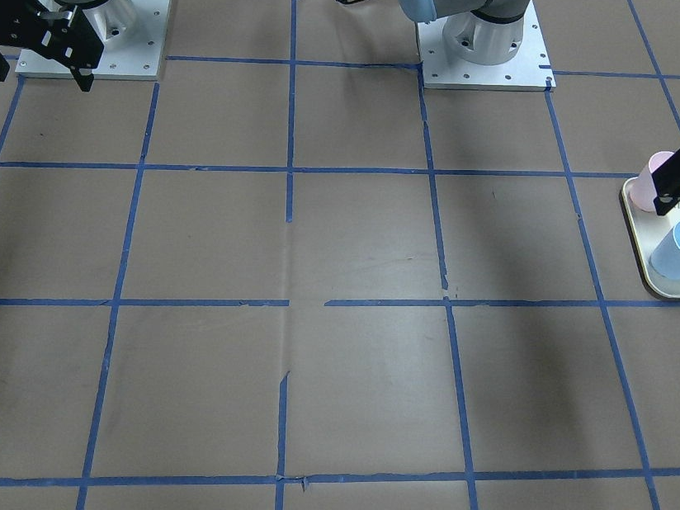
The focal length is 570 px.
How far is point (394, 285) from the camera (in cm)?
87.2
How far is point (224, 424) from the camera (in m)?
0.766
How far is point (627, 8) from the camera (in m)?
1.217
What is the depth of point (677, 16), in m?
1.211
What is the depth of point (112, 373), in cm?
79.4
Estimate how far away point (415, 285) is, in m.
0.877
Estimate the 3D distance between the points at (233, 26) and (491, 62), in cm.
50.7
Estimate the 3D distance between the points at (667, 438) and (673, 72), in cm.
71.6
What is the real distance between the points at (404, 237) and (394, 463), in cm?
33.5
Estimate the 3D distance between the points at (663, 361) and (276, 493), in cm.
57.9
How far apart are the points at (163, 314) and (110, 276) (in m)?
0.107
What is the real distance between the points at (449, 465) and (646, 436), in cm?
27.5
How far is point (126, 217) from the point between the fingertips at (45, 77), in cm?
33.5
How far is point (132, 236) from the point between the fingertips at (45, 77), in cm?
33.7
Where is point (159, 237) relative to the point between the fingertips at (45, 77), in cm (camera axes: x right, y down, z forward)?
3.4, 17.9, 28.8
